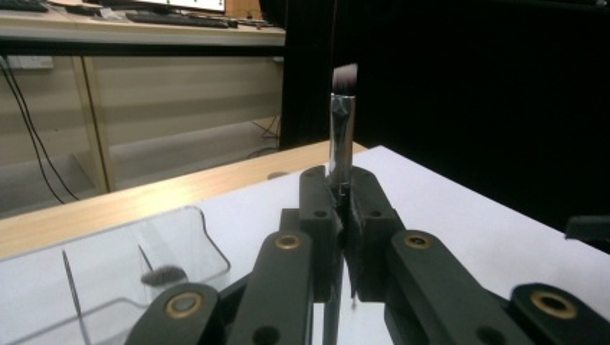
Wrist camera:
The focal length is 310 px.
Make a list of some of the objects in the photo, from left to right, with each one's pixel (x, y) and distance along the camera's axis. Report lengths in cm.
1. wooden desk: [45, 227]; 35.7 cm
2. clear plastic tray: [91, 289]; 20.4 cm
3. wooden desk: [111, 84]; 123.0 cm
4. black keyboard: [138, 17]; 130.1 cm
5. white paper sheet: [504, 249]; 41.1 cm

